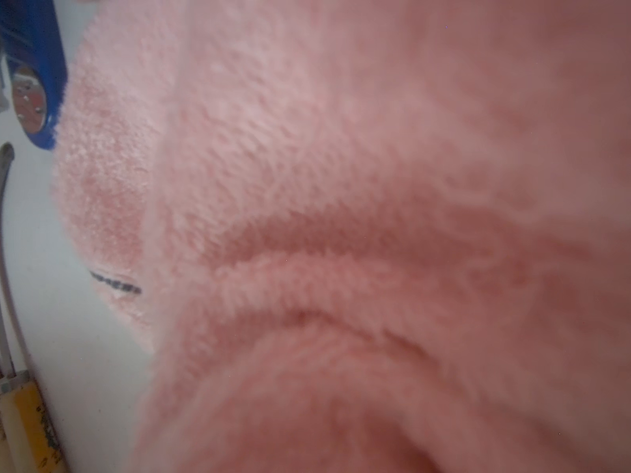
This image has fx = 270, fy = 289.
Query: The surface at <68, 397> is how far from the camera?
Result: 19.1 cm
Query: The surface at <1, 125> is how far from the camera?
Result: 16.0 cm
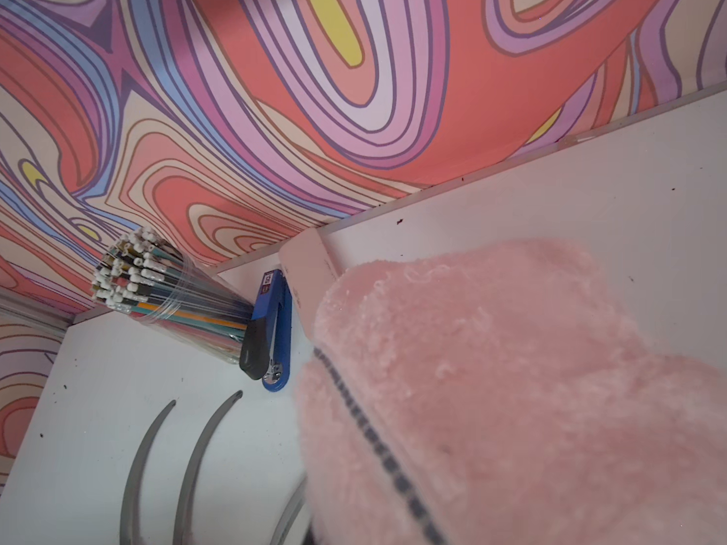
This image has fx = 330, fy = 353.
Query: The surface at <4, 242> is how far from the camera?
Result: 54.4 cm
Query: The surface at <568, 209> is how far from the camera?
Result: 38.1 cm
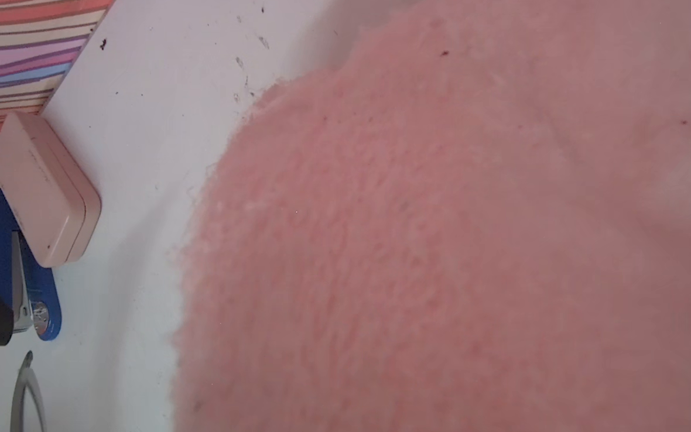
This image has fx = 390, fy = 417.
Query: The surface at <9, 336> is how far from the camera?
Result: 34.9 cm
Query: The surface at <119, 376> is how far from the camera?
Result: 33.6 cm
